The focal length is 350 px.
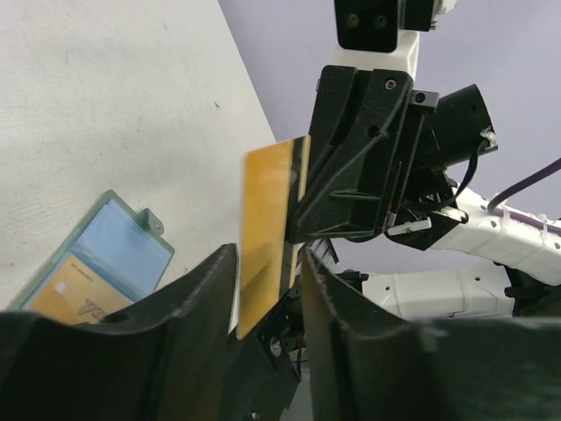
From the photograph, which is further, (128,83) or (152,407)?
(128,83)

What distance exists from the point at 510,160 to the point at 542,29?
0.728ft

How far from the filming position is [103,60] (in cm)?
41.0

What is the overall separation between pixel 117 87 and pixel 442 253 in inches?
27.95

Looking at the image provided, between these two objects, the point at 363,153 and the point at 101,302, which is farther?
the point at 101,302

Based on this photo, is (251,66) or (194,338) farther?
(251,66)

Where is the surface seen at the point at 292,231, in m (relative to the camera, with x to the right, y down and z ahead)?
(0.006, 0.008, 0.163)

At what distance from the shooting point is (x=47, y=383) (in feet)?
0.122

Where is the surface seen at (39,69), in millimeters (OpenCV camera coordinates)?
(-236, -142, 335)

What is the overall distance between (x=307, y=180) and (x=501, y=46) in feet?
2.069

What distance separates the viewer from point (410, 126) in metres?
0.222

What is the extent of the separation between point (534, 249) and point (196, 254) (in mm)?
391

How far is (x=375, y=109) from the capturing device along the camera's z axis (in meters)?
0.196

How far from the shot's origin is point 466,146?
0.264m

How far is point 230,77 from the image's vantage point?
67.6 centimetres

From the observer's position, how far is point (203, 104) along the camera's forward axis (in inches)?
22.38

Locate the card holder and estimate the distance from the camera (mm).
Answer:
(96, 263), 322 mm

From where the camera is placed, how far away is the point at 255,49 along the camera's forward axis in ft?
2.494
